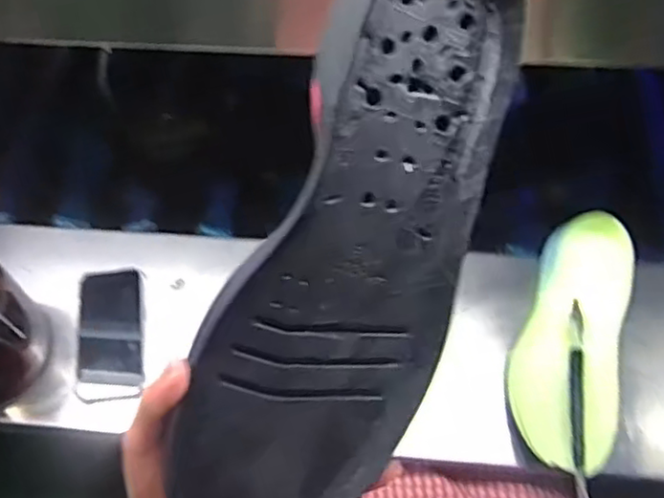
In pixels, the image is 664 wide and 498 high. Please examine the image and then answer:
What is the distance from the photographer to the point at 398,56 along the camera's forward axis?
1.061ft

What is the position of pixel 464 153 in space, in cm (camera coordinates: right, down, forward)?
(6.4, -4.6, 33.0)

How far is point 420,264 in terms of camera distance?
0.33 m

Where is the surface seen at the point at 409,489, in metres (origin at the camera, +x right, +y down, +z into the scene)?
(0.079, 0.251, 0.702)

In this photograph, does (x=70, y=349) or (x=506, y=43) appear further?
(x=70, y=349)

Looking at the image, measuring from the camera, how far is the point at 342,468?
0.33m

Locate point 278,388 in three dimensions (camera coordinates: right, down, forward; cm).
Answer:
(-2.6, 6.8, 32.3)

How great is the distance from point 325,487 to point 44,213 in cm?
67.5

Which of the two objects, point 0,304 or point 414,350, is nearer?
point 414,350

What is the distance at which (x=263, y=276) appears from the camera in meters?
0.32

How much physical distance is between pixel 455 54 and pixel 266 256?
0.14 m

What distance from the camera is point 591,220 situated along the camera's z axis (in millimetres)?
773

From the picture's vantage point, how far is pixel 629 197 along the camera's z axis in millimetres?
925

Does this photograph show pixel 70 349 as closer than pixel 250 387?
No

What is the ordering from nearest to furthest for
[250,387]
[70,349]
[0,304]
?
1. [250,387]
2. [0,304]
3. [70,349]

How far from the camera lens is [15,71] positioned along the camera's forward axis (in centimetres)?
103.5

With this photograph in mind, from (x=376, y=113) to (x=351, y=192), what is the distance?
4.0 centimetres

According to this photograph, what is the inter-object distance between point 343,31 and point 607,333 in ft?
1.75

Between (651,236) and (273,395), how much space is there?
756 mm

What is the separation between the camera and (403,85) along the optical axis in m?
0.33

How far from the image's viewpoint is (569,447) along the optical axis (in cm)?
64.8

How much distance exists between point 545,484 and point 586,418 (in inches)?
3.51

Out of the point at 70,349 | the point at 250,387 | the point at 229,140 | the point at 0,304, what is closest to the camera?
the point at 250,387
